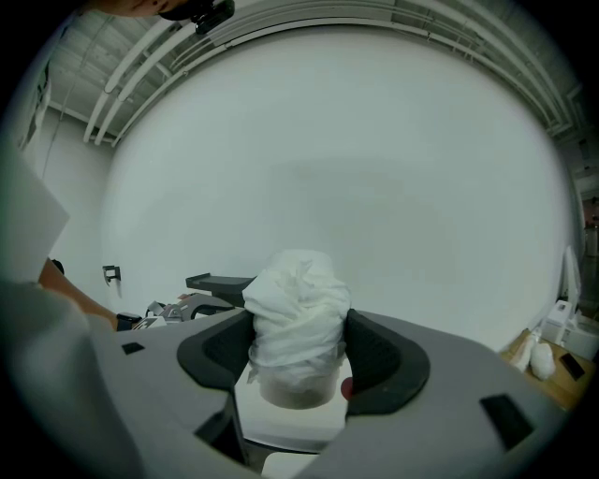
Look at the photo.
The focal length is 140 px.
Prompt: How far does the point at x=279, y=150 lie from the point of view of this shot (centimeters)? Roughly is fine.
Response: 35 centimetres

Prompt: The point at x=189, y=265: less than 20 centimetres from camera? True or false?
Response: False

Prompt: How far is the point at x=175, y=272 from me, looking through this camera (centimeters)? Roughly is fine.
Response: 39 centimetres

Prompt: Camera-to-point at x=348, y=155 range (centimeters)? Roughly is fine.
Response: 31 centimetres

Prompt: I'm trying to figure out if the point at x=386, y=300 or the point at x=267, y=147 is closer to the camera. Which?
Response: The point at x=386, y=300

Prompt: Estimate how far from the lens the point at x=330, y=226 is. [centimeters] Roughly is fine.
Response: 32 centimetres

